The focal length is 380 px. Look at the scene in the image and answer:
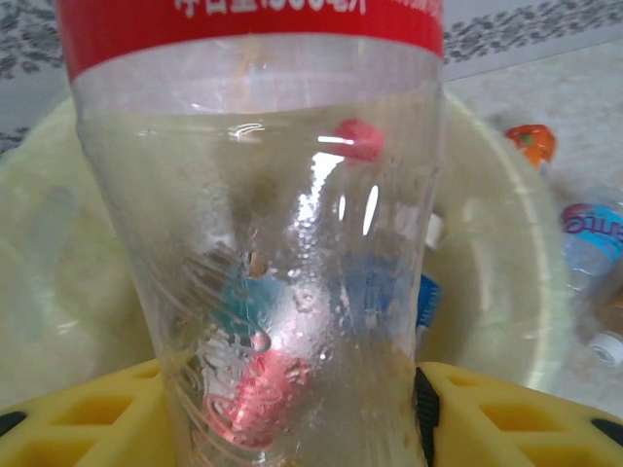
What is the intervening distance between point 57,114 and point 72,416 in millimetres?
187

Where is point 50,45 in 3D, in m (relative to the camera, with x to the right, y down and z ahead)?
(-0.240, -0.180, 0.356)

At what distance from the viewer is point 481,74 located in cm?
57.0

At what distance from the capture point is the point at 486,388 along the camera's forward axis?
7.4 centimetres

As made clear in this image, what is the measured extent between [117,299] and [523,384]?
0.825 ft

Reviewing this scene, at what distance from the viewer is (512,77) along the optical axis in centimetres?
56.7

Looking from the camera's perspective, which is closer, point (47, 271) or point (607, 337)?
point (47, 271)

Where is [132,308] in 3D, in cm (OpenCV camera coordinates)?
(-13.0, 5.4, 28.7)

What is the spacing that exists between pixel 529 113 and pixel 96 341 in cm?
59.8

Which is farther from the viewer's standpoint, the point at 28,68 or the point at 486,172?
the point at 28,68

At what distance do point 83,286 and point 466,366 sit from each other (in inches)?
8.88

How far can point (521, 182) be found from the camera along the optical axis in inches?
6.92

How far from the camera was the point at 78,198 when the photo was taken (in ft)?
0.76

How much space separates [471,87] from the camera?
563 millimetres

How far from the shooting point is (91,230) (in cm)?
24.7

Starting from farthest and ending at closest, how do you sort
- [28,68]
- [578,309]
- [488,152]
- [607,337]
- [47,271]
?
1. [578,309]
2. [607,337]
3. [28,68]
4. [47,271]
5. [488,152]

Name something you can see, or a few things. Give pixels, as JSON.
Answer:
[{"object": "clear red-labelled bottle", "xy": [263, 243]}]

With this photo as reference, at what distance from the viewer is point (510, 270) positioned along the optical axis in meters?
0.17
